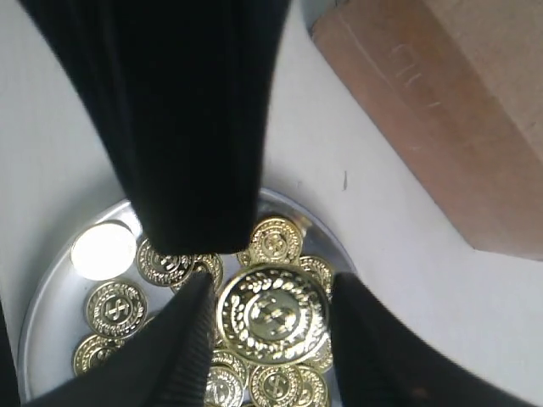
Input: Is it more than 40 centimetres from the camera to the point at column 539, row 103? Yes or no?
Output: no
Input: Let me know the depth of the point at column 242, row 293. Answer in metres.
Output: 0.123 metres
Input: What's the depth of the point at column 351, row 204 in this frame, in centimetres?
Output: 28.3 centimetres
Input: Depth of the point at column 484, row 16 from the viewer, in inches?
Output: 7.5 inches
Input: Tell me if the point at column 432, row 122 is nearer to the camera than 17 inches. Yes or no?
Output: yes
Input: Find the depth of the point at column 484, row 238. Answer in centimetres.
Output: 27.6 centimetres
